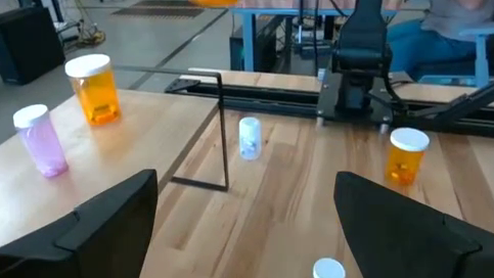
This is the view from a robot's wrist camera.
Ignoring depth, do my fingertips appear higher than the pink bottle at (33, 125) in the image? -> No.
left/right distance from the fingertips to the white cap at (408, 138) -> Should be 23.4 cm to the right.
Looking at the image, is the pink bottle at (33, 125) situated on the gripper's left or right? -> Left, no doubt.
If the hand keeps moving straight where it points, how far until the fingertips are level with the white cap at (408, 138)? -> Looks like 31.0 cm.
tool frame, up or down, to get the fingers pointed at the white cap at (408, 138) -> Shift down.
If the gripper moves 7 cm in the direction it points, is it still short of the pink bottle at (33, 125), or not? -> Yes
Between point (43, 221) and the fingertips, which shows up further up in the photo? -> In the photo, the fingertips appear further up.
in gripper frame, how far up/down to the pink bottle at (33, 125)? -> Go 3.3 cm down.
